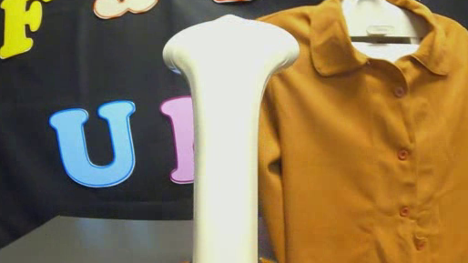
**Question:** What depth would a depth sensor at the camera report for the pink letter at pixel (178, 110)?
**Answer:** 0.979 metres

